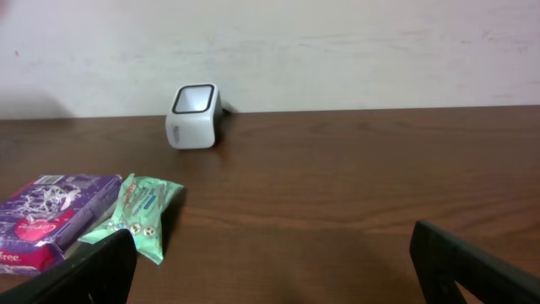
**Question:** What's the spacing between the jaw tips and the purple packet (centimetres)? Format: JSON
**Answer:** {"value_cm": 30.9}

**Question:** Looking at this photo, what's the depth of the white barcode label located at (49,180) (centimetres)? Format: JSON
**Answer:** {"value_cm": 34.6}

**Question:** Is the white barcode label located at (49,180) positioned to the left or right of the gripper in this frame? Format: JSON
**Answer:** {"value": "left"}

